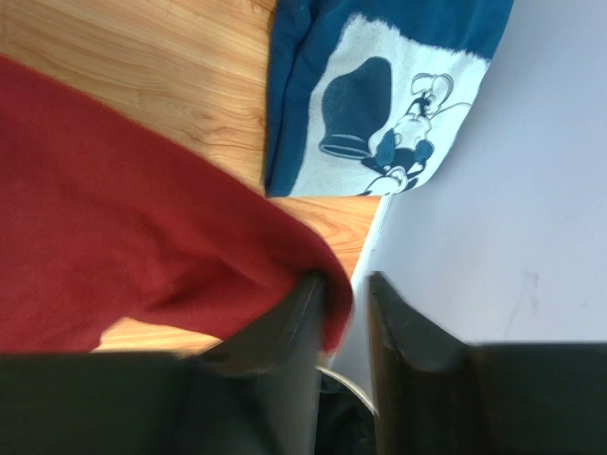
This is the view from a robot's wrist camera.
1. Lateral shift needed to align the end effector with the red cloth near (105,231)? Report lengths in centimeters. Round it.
left: 12 centimeters
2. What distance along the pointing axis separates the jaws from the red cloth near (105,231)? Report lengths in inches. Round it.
about 2 inches
